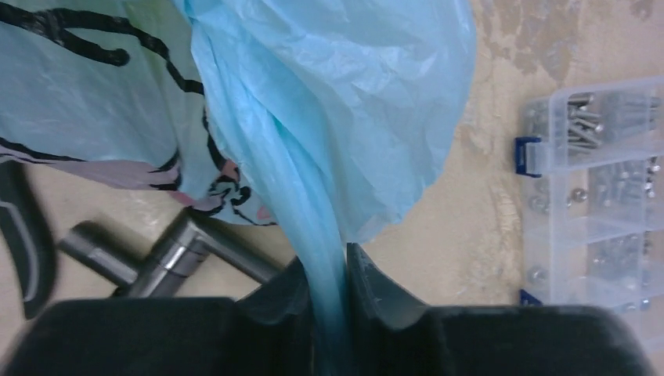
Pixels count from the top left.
[request] which is deeper the point at x=304, y=308 or the point at x=524, y=20
[reply] Out of the point at x=304, y=308 and the point at x=524, y=20, the one further from the camera is the point at x=524, y=20.
[request] Give the 3D distance separating the point at x=530, y=99 and the point at x=524, y=20. (in cm)
[reply] From the point at x=530, y=99 to the point at x=524, y=20 it is 5.3 centimetres.
[request] Please tell me the depth of the point at x=190, y=213 as seen from the camera. (in cm)
[reply] The point at x=190, y=213 lies at roughly 18.2 centimetres from the camera.
[request] Depth to the point at x=530, y=99, please. (in cm)
[reply] By my estimate, the point at x=530, y=99 is 23.9 centimetres from the camera.
